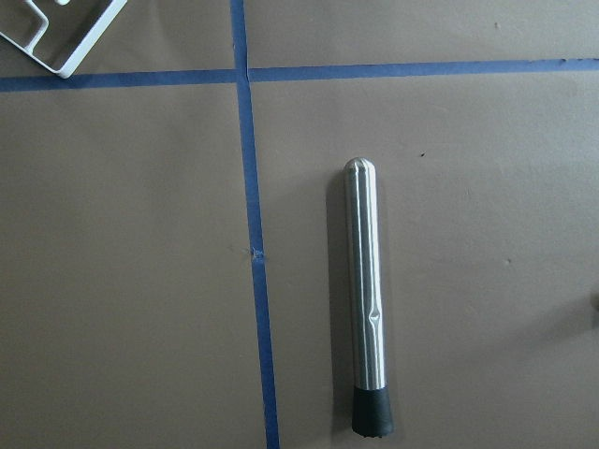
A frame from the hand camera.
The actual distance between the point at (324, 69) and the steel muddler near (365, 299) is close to 18 centimetres.
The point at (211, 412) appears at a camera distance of 33 centimetres.
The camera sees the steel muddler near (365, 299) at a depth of 33 centimetres.
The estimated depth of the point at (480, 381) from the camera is 36 centimetres.
